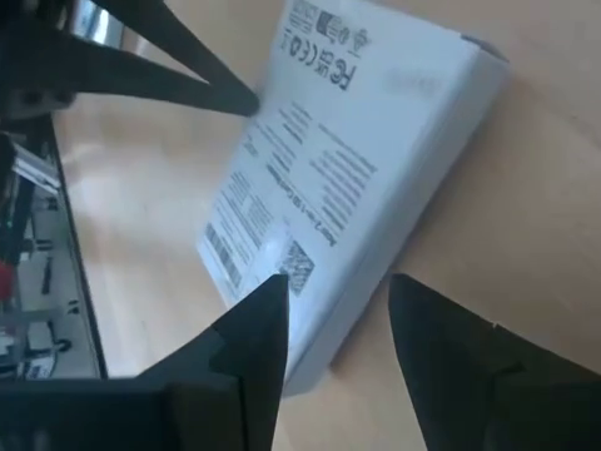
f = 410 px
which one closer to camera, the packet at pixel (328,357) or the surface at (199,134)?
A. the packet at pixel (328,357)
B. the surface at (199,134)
A
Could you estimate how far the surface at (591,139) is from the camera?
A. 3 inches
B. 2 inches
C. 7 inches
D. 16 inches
A
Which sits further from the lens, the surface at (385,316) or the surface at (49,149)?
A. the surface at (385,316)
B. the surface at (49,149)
B
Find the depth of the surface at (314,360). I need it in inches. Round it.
5 inches
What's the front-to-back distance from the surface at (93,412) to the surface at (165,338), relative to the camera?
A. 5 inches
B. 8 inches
B
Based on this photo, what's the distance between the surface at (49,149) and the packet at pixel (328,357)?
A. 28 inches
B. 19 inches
B
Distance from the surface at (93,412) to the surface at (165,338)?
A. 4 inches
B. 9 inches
B
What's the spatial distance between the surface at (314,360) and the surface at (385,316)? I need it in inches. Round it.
1 inch
